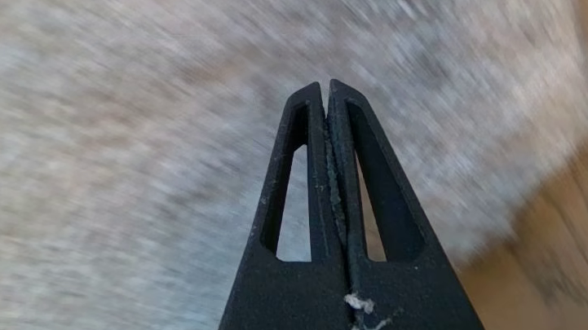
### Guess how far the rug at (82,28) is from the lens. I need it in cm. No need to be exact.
12 cm

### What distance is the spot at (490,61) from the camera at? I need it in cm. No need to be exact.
15 cm

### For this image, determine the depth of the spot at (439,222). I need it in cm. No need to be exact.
16 cm

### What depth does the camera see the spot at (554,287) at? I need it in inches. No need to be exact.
9 in

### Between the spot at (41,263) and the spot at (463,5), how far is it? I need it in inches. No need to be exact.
5 in

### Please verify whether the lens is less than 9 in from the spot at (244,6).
yes

